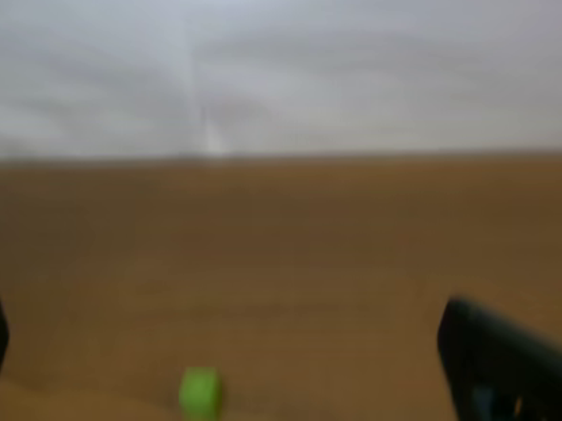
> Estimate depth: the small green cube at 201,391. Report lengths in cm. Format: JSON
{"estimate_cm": 34.1}
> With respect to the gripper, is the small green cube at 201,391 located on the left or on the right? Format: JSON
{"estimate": "left"}
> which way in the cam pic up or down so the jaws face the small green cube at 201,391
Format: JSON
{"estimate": "down"}
